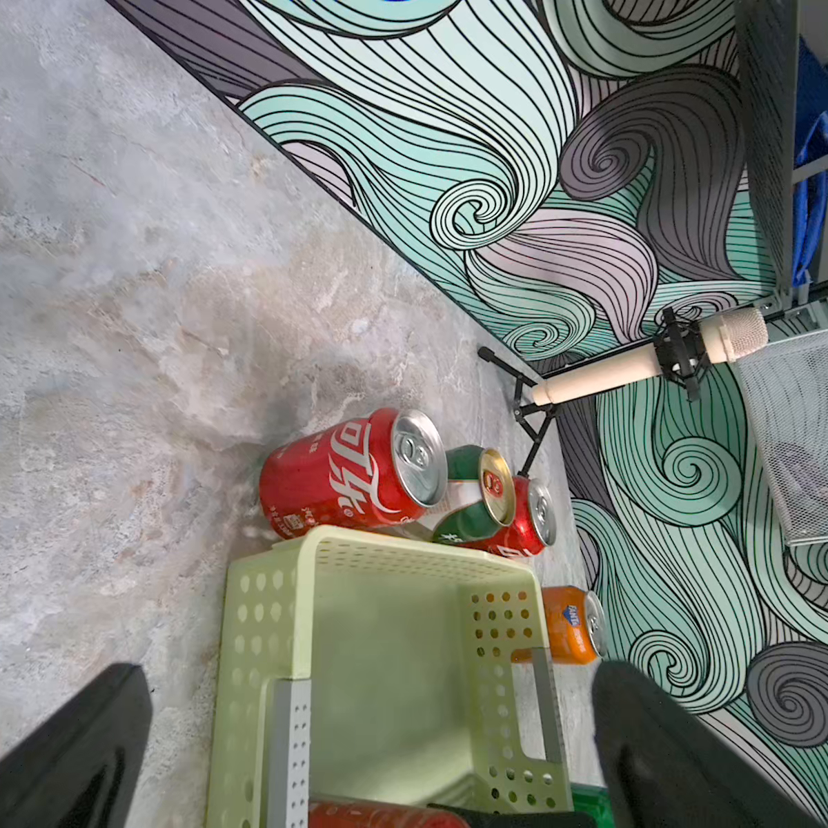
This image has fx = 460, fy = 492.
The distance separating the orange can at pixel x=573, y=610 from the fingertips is 38.4 cm.
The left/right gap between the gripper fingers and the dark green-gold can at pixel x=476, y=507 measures 7.4 cm to the right.
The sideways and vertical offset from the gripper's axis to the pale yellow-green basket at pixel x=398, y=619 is 2.4 cm to the right and 22.0 cm down.
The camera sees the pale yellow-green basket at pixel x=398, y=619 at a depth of 38.2 cm.
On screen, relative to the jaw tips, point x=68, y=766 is lower.
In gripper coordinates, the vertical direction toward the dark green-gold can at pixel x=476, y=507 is down.
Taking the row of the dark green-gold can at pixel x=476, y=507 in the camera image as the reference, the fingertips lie below it.
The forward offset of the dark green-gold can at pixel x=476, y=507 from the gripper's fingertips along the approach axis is 19.9 cm.
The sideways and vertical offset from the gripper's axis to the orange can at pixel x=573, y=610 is 18.3 cm to the right and 24.1 cm down.
